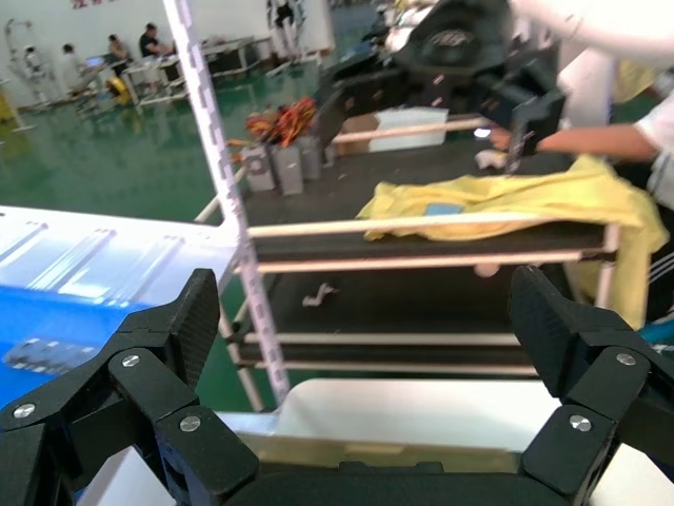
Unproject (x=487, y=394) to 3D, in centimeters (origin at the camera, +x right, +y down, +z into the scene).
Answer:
(25.3, 23.9, 76.9)

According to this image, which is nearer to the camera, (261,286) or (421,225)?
(261,286)

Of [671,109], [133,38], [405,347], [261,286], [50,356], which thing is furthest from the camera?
[133,38]

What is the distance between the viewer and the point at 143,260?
2.102ft

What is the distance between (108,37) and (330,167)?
6.834 m

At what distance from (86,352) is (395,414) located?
1.544 ft

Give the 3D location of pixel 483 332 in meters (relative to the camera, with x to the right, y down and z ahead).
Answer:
(0.433, 0.235, 1.348)

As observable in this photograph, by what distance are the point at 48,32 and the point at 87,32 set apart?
509 millimetres

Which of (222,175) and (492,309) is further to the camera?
(492,309)

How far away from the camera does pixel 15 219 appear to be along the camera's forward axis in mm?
723

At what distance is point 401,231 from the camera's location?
1147 millimetres

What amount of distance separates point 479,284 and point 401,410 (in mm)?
901

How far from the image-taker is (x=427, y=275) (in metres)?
1.613

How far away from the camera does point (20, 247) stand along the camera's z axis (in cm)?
66.6

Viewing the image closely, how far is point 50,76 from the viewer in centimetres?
683.3

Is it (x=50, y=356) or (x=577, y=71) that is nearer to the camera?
(x=50, y=356)

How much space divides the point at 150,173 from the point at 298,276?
131.49 inches

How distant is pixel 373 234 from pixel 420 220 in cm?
13.9

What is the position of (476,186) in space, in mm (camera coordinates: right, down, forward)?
(367, -176, 1209)

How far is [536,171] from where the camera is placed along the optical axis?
4.243 feet

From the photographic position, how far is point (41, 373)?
468 millimetres

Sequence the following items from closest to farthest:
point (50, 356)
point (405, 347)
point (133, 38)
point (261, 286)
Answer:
point (50, 356) → point (261, 286) → point (405, 347) → point (133, 38)

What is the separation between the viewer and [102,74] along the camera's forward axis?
694.9cm
